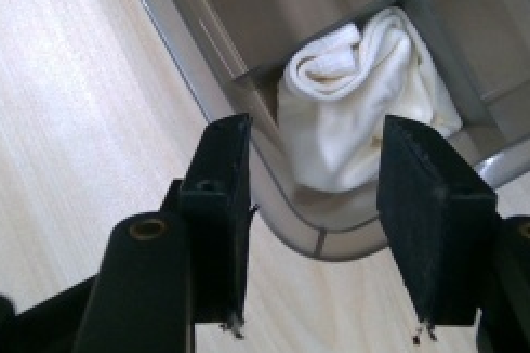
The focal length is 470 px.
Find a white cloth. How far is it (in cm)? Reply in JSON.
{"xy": [360, 76], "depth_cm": 16.8}
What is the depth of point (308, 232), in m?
0.136
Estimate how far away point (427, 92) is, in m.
0.188
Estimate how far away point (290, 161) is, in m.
0.184
